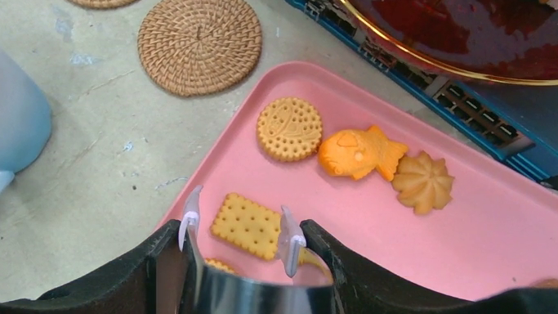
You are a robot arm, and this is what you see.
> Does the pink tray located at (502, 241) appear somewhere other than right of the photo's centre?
no
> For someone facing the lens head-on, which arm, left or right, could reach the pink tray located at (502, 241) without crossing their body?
left
